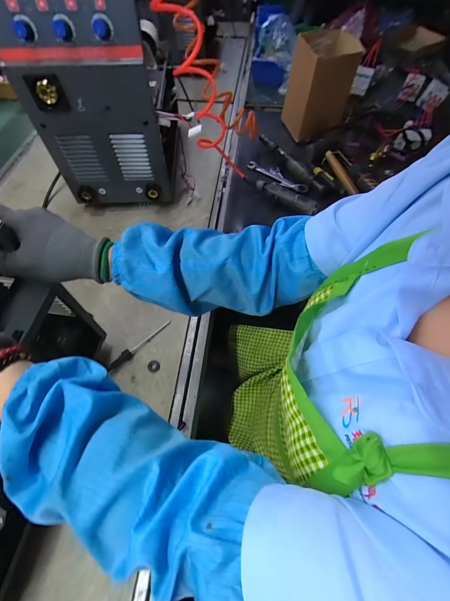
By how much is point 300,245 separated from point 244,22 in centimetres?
157.0

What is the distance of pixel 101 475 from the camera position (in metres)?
0.202

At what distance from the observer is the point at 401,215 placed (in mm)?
246

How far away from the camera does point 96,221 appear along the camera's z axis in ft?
2.356

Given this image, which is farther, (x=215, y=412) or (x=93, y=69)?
(x=215, y=412)

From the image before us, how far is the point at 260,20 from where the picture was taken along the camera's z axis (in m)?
1.094

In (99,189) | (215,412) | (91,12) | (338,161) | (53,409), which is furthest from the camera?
(215,412)

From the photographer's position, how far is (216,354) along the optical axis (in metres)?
1.334

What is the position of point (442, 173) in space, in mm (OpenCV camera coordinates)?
(177, -103, 226)

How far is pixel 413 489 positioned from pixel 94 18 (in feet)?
2.215

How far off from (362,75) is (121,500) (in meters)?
1.173

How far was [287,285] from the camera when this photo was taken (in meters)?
0.356

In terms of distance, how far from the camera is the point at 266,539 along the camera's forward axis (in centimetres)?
17.0

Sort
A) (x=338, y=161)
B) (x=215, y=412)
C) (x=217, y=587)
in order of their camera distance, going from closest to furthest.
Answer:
(x=217, y=587) → (x=338, y=161) → (x=215, y=412)

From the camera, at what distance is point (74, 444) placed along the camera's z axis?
21.1 centimetres

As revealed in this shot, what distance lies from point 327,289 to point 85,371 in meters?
0.261

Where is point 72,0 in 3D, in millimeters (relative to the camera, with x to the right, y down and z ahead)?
(-233, -457, 423)

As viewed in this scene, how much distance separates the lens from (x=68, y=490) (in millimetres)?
196

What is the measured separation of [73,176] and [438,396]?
769 millimetres

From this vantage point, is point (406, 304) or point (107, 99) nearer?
point (406, 304)

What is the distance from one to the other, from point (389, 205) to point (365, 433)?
0.650 ft

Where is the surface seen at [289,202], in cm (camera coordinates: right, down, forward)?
(16.1, -24.4, 69.0)

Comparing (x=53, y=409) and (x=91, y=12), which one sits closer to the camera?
(x=53, y=409)
